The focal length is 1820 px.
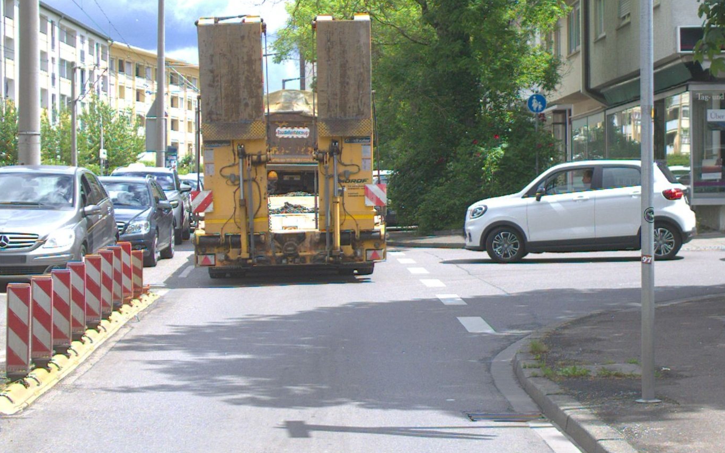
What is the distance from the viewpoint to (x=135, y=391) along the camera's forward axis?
12464 millimetres

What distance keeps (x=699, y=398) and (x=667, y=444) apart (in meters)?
1.73

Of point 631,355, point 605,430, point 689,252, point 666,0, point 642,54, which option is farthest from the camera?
point 642,54

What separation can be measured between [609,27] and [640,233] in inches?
722

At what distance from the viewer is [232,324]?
1787cm

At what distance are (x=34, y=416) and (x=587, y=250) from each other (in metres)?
17.9

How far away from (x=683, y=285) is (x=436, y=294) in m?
3.09

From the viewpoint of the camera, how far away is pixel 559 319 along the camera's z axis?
18.3 m

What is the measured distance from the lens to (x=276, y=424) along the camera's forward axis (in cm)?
1105

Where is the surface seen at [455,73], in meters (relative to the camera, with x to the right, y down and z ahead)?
(2.08, -3.39, 40.52)

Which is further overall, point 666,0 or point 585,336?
point 666,0

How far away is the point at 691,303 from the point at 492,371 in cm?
625

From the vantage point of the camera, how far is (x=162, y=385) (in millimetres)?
12815

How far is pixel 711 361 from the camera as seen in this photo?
1360cm

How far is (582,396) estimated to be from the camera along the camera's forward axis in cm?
1164

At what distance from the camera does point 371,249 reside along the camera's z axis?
23.6 meters

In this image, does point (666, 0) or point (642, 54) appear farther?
point (642, 54)

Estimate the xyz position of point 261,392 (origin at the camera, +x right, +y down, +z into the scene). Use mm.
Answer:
(-702, 1140, 12582)

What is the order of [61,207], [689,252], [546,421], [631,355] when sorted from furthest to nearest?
[689,252] → [61,207] → [631,355] → [546,421]

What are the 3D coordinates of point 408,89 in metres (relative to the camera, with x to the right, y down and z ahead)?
(1.05, -3.09, 41.39)

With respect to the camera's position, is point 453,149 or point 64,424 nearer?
point 64,424

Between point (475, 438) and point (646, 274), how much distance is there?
14.8 meters

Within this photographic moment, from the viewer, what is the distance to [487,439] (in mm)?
10478
